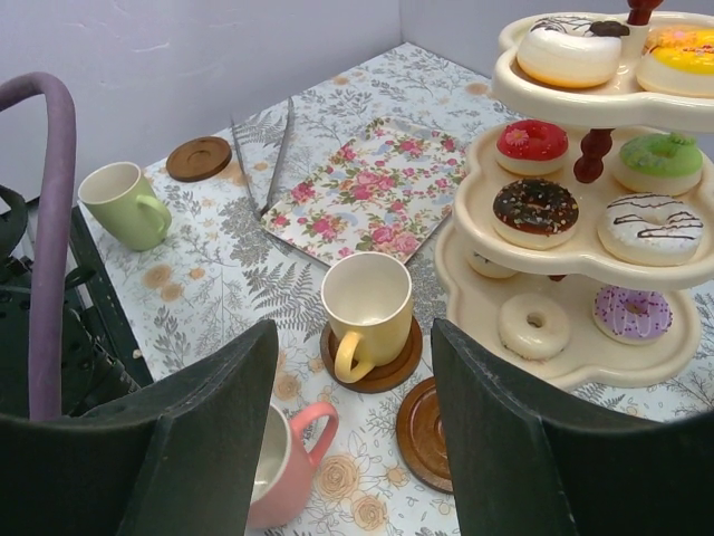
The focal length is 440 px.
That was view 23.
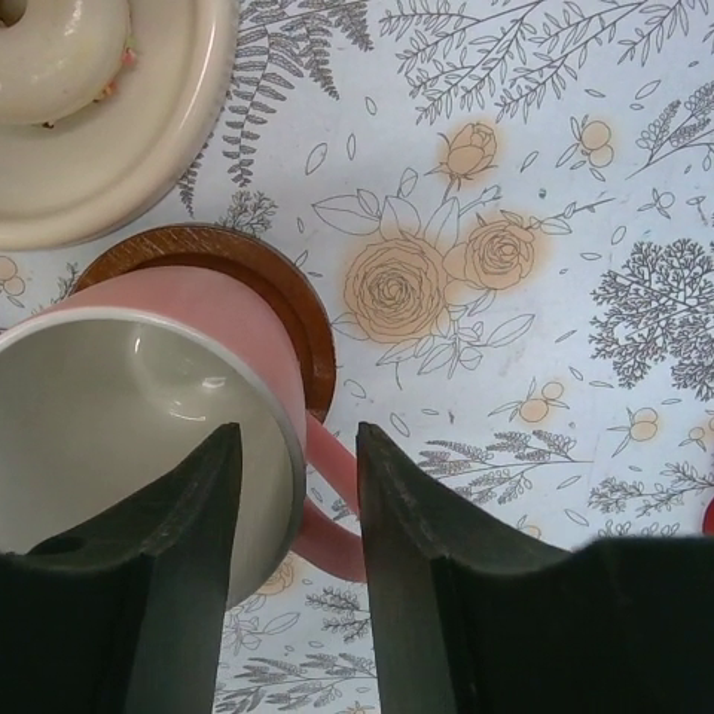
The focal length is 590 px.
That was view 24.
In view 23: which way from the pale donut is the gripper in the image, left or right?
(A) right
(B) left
(B)
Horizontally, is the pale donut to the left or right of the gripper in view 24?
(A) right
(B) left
(B)
